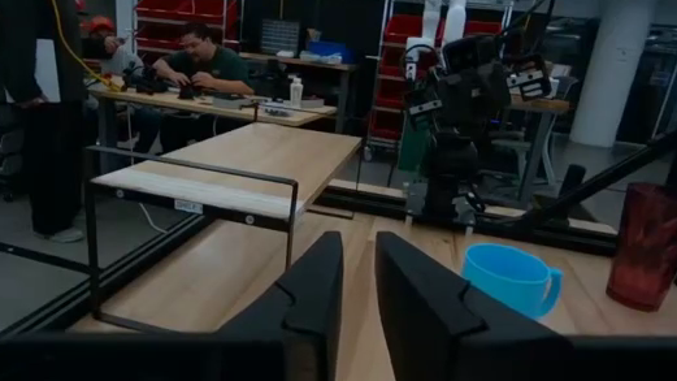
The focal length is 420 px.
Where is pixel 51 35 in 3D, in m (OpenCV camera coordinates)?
(-1.225, -0.659, 1.733)

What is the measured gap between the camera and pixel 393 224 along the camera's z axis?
0.761 metres

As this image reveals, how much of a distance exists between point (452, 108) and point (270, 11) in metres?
4.269

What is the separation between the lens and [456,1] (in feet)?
7.293

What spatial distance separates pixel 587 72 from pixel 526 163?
260.2 centimetres

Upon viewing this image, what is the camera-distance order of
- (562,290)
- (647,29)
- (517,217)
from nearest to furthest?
(562,290)
(517,217)
(647,29)

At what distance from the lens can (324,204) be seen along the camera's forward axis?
81.4 cm

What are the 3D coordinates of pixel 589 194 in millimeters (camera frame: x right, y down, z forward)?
(410, 6, 695)

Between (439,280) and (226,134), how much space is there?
58.3cm

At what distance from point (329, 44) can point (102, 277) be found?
387.5 cm

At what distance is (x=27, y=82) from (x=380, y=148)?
267.5 cm

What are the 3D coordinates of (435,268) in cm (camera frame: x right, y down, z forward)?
(1.9, 1.5, 8.3)

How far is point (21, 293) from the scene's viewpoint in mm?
1802

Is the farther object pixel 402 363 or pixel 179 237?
pixel 179 237

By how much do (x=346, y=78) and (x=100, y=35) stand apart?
2.046m

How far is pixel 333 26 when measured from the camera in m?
4.226

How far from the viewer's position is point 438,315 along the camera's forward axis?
0.065 meters

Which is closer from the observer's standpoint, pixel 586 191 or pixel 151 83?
pixel 586 191

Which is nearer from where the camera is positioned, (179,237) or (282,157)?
(282,157)

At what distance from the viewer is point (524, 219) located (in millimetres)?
750

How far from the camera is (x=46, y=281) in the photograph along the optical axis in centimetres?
190.8

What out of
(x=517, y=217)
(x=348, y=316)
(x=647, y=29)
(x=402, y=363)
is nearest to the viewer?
(x=402, y=363)

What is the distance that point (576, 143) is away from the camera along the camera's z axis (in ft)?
14.527
